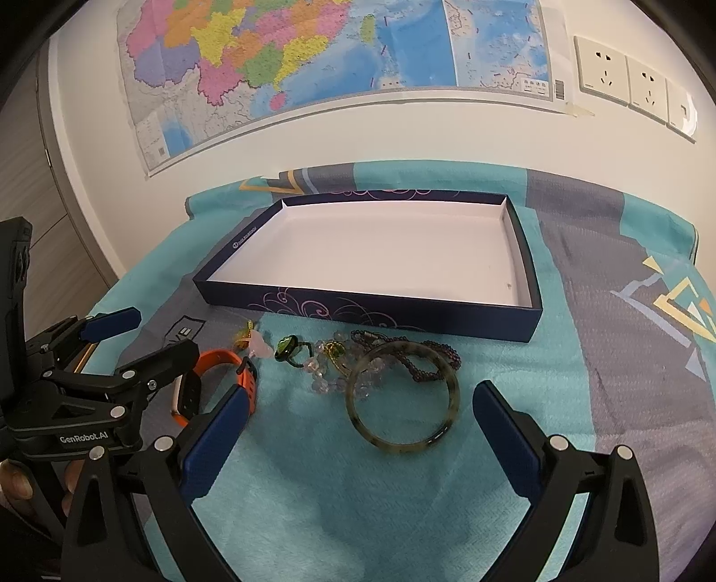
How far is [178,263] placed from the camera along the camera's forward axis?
0.353 m

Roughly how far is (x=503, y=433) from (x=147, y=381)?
15.3 centimetres

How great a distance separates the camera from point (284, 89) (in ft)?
1.056

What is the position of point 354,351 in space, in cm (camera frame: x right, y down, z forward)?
(-0.3, 2.7, 17.5)

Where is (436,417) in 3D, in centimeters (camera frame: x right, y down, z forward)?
(4.3, 6.0, 14.1)

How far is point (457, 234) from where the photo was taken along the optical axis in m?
0.266

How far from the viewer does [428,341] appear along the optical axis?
176 mm

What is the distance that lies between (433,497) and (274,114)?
519 mm

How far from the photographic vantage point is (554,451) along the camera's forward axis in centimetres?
5.7

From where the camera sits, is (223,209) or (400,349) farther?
(223,209)

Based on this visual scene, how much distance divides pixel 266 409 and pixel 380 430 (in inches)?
2.91

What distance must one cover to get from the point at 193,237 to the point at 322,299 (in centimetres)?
37.0

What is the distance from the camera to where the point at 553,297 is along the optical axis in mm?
184

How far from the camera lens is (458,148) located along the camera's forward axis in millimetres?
319

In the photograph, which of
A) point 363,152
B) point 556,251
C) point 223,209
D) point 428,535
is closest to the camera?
point 428,535

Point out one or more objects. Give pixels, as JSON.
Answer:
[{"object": "bangle", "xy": [403, 441]}, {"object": "dark bead strand", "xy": [454, 357]}]

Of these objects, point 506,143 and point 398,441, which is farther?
point 506,143

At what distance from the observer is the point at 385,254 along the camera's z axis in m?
0.258
